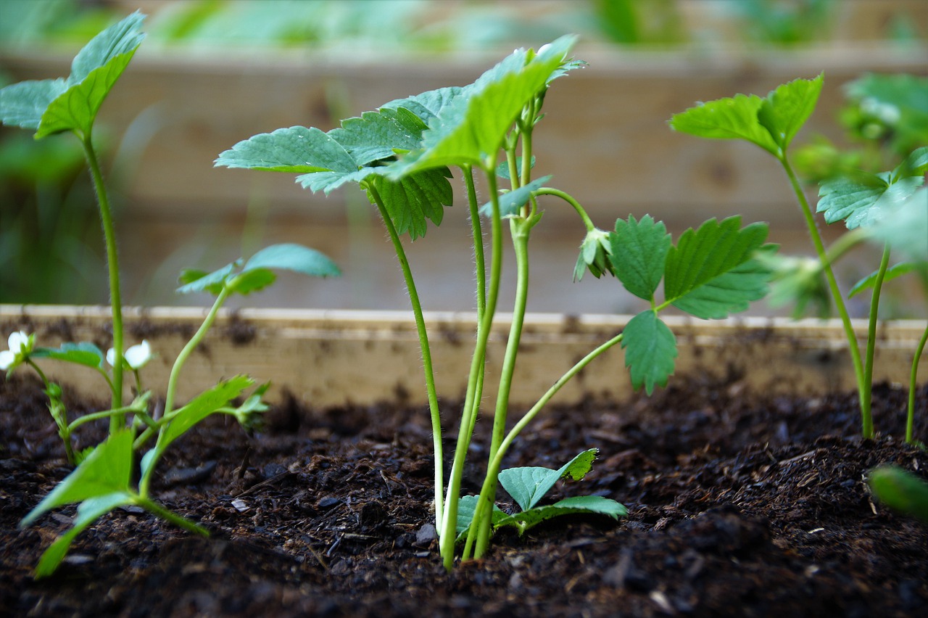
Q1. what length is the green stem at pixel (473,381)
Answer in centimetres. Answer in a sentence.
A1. It comes to about 10.3 centimetres.

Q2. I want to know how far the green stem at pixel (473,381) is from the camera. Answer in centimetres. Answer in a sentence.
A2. The camera is 29.2 centimetres from the green stem at pixel (473,381).

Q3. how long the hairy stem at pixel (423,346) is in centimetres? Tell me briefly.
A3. Estimated 9.5 centimetres.

